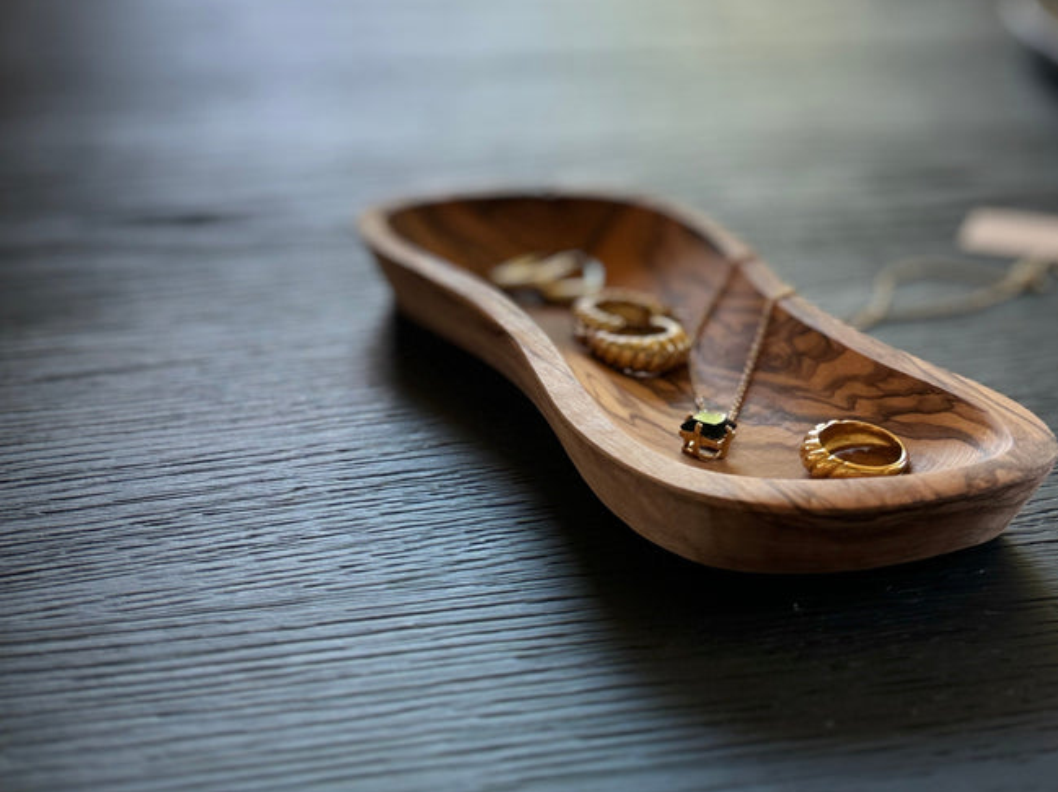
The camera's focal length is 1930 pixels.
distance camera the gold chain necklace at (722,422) 39.5 centimeters
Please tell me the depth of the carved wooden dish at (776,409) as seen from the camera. 41.3 centimeters
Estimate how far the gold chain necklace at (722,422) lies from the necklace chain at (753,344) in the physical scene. 4.3 centimeters
